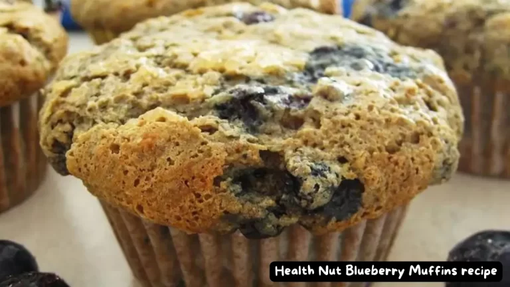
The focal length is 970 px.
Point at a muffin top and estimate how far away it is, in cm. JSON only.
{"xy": [252, 119], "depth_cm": 17.4}
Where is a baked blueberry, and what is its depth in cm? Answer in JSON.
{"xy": [256, 17], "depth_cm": 21.4}
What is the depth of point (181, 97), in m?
0.179
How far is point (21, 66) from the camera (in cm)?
20.8
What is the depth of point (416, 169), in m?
0.175
